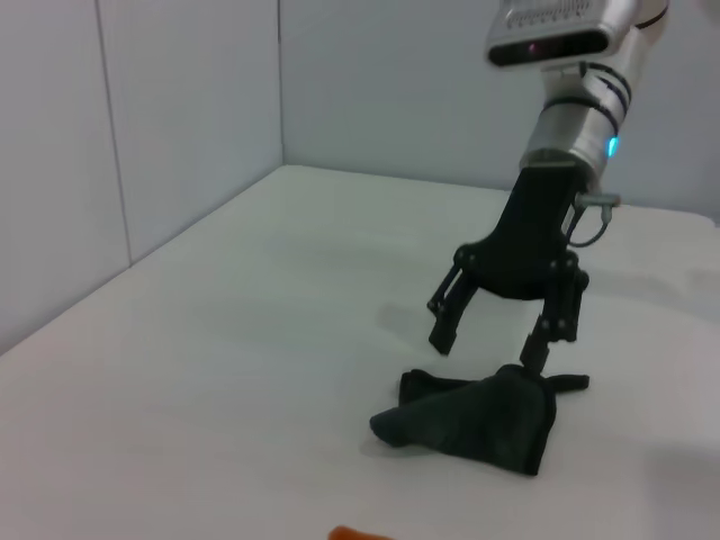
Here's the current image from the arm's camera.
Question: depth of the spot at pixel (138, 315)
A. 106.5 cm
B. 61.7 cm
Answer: B

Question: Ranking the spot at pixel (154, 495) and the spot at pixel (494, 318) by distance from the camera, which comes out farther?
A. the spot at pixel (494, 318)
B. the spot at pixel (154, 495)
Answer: A

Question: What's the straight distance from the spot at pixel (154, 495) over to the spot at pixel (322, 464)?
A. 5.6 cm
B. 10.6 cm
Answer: B

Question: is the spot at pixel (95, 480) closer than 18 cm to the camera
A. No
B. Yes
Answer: A

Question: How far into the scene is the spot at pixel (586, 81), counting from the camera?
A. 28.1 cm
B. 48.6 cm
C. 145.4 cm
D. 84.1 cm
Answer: B

